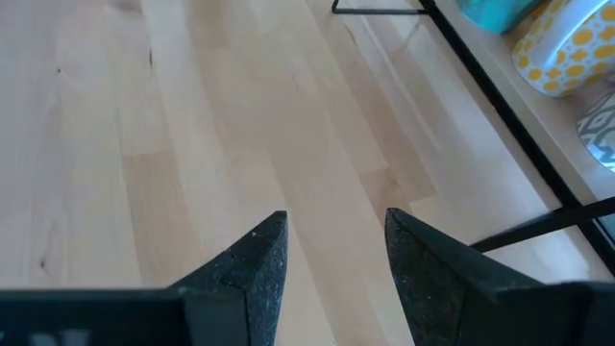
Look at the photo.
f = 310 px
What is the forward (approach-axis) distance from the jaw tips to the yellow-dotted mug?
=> About 6.5 in
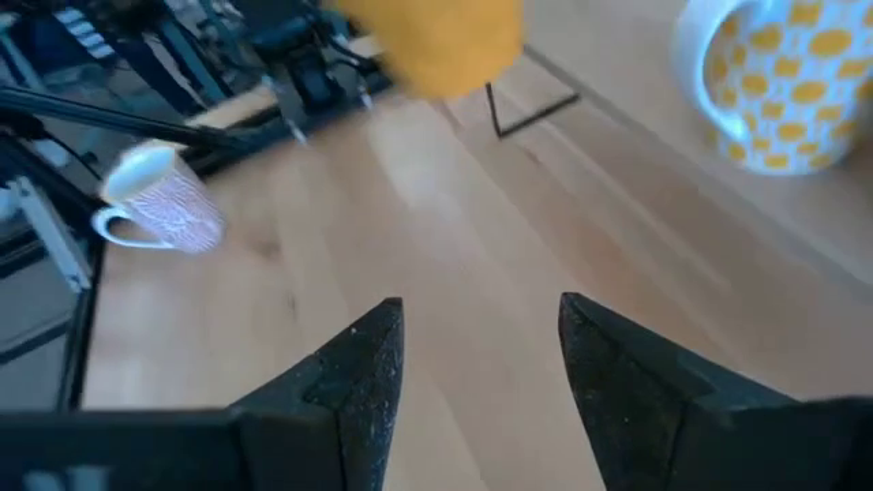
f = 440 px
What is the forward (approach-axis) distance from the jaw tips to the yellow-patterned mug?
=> About 3.6 in
